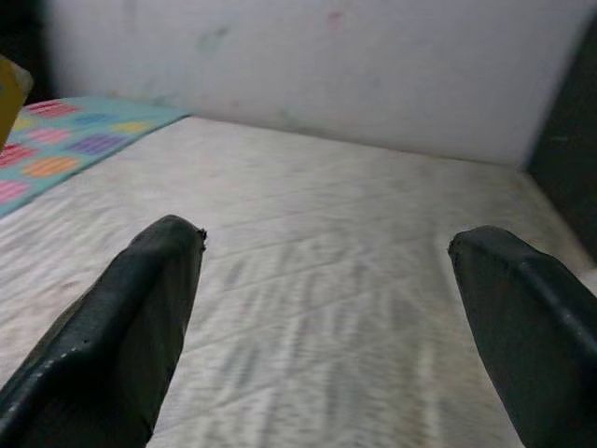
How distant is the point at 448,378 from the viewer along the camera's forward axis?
1.766 ft

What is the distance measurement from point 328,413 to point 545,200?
0.88m

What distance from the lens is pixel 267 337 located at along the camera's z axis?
0.57 meters

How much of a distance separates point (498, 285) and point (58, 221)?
889 millimetres

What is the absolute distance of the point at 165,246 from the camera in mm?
78

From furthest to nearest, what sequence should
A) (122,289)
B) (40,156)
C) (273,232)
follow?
(40,156) → (273,232) → (122,289)

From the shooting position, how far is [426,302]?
66.6 centimetres

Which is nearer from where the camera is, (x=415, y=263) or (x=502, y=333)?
(x=502, y=333)

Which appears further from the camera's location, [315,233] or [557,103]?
[557,103]

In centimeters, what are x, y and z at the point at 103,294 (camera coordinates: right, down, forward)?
(-3.2, 1.2, 6.3)

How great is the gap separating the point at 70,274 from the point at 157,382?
2.257ft

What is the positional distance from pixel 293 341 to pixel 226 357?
0.329ft

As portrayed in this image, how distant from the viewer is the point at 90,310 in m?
0.06

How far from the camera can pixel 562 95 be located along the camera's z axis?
40.86 inches

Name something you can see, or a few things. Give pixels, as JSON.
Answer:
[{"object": "book", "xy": [12, 94]}]

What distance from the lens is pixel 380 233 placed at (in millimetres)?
836

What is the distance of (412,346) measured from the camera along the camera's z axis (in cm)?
58.1

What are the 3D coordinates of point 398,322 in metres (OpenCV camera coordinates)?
(0.164, 0.167, 0.621)
